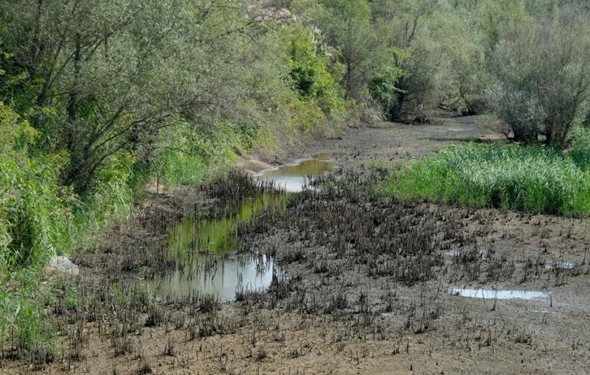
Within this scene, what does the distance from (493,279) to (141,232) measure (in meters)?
8.39

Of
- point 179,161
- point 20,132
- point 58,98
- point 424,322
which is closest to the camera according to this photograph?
point 424,322

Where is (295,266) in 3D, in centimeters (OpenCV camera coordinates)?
(1, 158, 1419)

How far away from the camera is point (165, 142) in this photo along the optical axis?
730 inches

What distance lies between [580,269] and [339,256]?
472 cm

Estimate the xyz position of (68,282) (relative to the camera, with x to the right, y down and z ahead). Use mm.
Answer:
(-3782, 1582, 12016)

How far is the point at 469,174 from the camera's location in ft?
68.4

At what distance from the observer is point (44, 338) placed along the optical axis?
928cm

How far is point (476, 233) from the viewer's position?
647 inches

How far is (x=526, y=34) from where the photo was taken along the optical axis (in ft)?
112

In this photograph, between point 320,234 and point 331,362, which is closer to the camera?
point 331,362

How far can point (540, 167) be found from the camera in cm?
2046

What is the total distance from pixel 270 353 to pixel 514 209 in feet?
38.6

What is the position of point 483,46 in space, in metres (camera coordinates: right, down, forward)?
(14.60, -10.93, 54.51)

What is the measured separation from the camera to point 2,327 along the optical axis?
368 inches

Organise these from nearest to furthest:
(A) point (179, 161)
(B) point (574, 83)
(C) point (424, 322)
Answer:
1. (C) point (424, 322)
2. (A) point (179, 161)
3. (B) point (574, 83)

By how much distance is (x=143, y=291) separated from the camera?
11.7 metres

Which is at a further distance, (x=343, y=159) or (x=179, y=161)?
(x=343, y=159)

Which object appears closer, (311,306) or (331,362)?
(331,362)

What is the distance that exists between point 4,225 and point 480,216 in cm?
1156

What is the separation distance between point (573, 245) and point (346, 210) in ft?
19.8

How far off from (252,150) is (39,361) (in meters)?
22.4

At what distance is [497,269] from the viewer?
13.5 m
